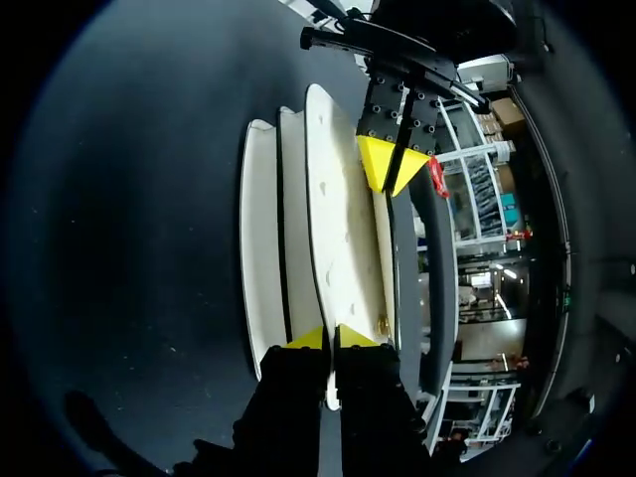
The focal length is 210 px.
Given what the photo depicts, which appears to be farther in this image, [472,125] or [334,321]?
[472,125]

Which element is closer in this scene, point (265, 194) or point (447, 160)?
point (265, 194)

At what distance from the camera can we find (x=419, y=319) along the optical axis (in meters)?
0.462

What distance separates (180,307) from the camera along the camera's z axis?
0.299 feet

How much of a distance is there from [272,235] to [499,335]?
523.2 cm

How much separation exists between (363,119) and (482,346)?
17.351ft

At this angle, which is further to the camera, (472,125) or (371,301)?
(472,125)

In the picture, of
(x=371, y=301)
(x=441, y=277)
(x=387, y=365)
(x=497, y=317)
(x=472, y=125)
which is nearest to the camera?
(x=387, y=365)

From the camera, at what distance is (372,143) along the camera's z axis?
0.118 m

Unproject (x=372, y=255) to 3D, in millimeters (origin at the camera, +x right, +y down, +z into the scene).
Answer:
(32, 7, 156)

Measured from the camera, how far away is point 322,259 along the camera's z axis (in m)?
0.101

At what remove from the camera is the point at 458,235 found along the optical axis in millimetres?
2454

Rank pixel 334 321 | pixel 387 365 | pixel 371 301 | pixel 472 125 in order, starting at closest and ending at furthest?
1. pixel 387 365
2. pixel 334 321
3. pixel 371 301
4. pixel 472 125

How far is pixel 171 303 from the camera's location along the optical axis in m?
0.087

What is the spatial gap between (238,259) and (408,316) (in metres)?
0.367

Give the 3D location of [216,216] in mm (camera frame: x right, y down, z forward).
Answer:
(-71, -19, 117)

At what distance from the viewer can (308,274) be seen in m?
0.114

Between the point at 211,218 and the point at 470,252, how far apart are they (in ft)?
10.057

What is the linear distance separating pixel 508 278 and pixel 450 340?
3960 mm

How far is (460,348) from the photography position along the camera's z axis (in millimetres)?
3701

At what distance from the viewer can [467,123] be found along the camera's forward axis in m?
2.378

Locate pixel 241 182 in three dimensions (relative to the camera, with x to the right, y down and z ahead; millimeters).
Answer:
(-61, -45, 133)

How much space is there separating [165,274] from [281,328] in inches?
3.24
